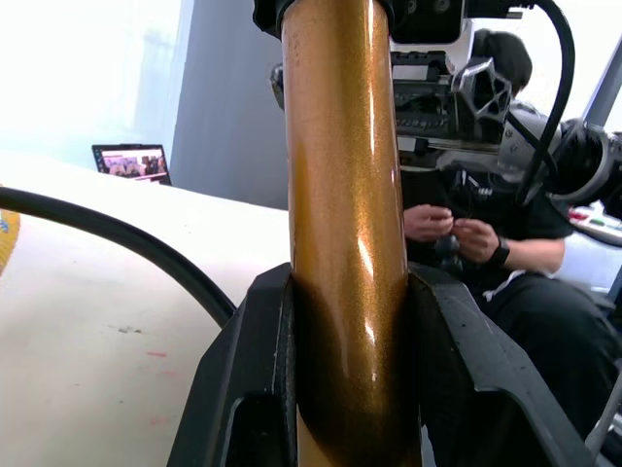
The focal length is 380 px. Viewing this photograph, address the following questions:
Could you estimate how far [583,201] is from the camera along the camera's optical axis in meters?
0.321

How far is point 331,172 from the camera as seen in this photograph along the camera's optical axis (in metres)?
0.085

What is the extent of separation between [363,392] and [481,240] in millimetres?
937

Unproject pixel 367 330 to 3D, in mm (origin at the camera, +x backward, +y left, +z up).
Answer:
(-75, -11, -20)

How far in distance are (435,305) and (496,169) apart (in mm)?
274

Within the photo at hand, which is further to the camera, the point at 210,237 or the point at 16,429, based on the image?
the point at 210,237

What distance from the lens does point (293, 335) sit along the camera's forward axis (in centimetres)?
7.7

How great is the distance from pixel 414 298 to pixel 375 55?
0.057 metres

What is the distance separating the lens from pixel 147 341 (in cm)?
23.5

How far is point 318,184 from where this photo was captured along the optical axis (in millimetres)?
86

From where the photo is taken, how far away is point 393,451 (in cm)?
7.2

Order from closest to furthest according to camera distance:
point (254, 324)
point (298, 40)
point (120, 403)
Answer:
point (254, 324)
point (298, 40)
point (120, 403)

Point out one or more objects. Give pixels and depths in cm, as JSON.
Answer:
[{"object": "seated person", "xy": [476, 244], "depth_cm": 92.3}, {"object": "copper-brown barrel", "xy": [342, 195], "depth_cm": 8.3}]

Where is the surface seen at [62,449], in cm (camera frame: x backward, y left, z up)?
(-15.3, 10.0, -8.9)

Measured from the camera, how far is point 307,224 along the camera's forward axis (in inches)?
3.36

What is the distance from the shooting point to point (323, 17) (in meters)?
0.089

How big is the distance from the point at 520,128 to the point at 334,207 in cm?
25.3

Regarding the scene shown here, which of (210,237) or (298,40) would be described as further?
(210,237)
